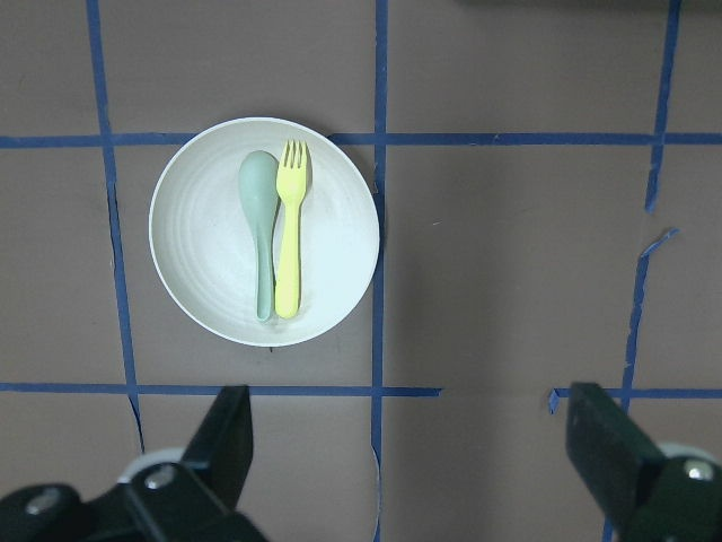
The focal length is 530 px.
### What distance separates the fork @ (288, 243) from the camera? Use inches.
18.3 inches

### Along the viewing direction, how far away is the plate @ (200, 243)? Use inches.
18.7 inches

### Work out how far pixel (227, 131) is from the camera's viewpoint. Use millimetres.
435 millimetres

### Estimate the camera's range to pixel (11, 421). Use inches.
20.5 inches

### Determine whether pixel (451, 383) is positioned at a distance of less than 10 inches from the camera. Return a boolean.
false

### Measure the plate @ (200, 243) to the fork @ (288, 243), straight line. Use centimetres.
8.2 centimetres

